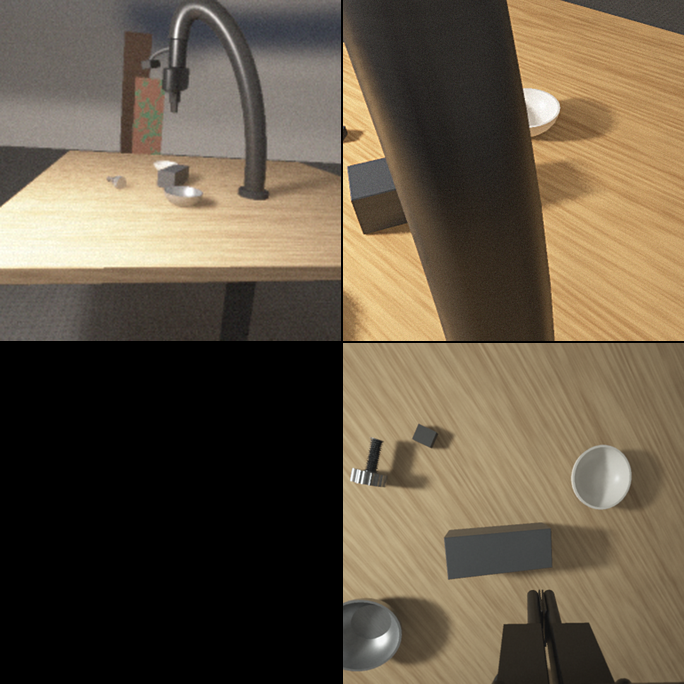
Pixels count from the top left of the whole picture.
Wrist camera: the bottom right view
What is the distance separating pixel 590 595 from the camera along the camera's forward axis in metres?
0.390

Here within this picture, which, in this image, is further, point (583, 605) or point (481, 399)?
point (583, 605)

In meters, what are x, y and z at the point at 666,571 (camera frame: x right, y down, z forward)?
(0.272, 0.103, 0.404)

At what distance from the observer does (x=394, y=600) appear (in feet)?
1.142

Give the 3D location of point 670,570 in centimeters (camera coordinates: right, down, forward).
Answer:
(28.1, 10.2, 40.5)

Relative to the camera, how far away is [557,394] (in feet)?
1.116

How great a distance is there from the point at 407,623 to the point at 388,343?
38.2 cm

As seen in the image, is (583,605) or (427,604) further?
(583,605)

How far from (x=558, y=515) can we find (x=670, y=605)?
27.7 centimetres

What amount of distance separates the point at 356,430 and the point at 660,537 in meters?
0.488

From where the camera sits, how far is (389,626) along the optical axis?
0.348m

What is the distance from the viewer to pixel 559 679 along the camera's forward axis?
77mm

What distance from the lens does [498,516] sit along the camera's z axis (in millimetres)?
352

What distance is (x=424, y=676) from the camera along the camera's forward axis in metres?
0.369

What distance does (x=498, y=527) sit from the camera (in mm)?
338

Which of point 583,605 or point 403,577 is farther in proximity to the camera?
point 583,605

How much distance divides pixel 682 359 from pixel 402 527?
50.0 cm

